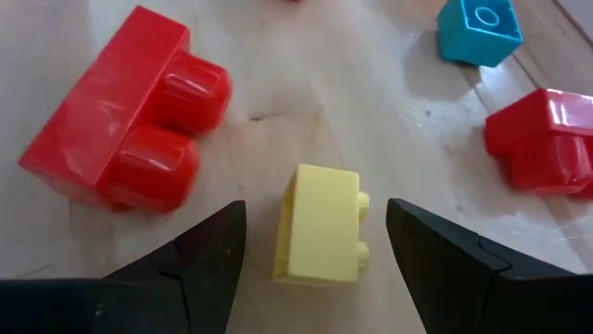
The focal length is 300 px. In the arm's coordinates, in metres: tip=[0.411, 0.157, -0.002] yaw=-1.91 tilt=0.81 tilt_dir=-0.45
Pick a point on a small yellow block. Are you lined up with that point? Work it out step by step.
Small yellow block: at (321, 224)
Going straight down, the gripper lands at: (324, 216)
Error right in the image ≈ -0.005 m
Error up in the image ≈ -0.009 m
Image right, in the arm's axes = (cos(yaw), sin(yaw)) = (cos(-1.91), sin(-1.91)) = (-0.333, -0.943)
Image up, in the arm's axes = (-sin(yaw), cos(yaw)) = (0.943, -0.333)
Move = error right × image right + error up × image up = -0.005 × (-0.333, -0.943) + (-0.009) × (0.943, -0.333) = (-0.007, 0.008) m
Goal = tip + move = (0.411, 0.157) + (-0.007, 0.008) = (0.404, 0.165) m
Distance to move = √((-0.007)² + 0.008²) = 0.011 m
Lined up (within 0.02 m)? 0.011 < 0.02, so yes
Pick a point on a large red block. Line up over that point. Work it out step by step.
Large red block: at (122, 125)
Going straight down, the gripper lands at: (324, 216)
Error right in the image ≈ -0.063 m
Error up in the image ≈ 0.017 m
Image right, in the arm's axes = (cos(yaw), sin(yaw)) = (cos(-1.91), sin(-1.91)) = (-0.333, -0.943)
Image up, in the arm's axes = (-sin(yaw), cos(yaw)) = (0.943, -0.333)
Move = error right × image right + error up × image up = -0.063 × (-0.333, -0.943) + 0.017 × (0.943, -0.333) = (0.037, 0.054) m
Goal = tip + move = (0.411, 0.157) + (0.037, 0.054) = (0.448, 0.211) m
Distance to move = √(0.037² + 0.054²) = 0.065 m
Lined up before moving (within 0.02 m)? 0.065 ≥ 0.02, so no
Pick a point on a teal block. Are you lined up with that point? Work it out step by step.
Teal block: at (479, 29)
Going straight down, the gripper lands at: (324, 216)
Error right in the image ≈ 0.084 m
Error up in the image ≈ 0.100 m
Image right, in the arm's axes = (cos(yaw), sin(yaw)) = (cos(-1.91), sin(-1.91)) = (-0.333, -0.943)
Image up, in the arm's axes = (-sin(yaw), cos(yaw)) = (0.943, -0.333)
Move = error right × image right + error up × image up = 0.084 × (-0.333, -0.943) + 0.100 × (0.943, -0.333) = (0.066, -0.113) m
Goal = tip + move = (0.411, 0.157) + (0.066, -0.113) = (0.477, 0.044) m
Distance to move = √(0.066² + (-0.113)²) = 0.131 m
Lined up (within 0.02 m)? 0.131 ≥ 0.02, so no
